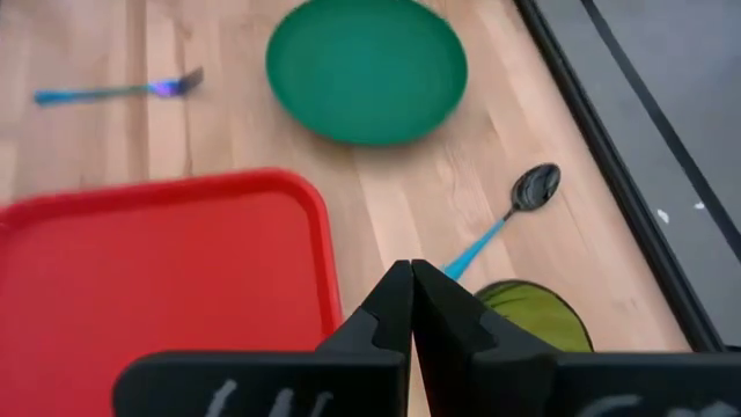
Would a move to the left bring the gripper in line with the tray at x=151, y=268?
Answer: yes
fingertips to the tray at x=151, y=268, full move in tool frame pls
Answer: left 0.234 m, down 0.131 m, forward 0.235 m
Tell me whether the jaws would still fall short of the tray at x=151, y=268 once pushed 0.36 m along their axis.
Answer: no
